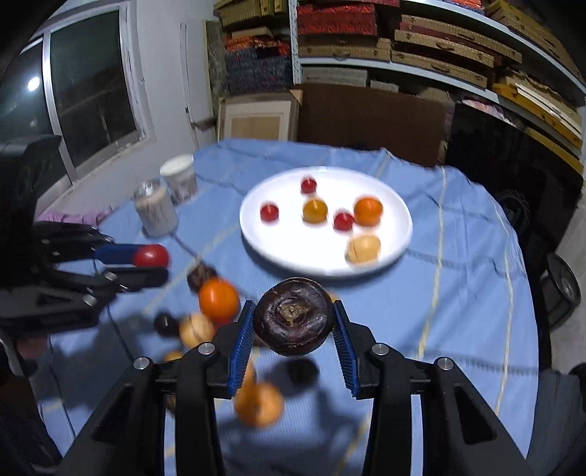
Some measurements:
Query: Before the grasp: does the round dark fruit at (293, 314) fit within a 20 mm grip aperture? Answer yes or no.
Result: No
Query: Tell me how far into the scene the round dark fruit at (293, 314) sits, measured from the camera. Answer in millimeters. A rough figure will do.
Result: 107 mm
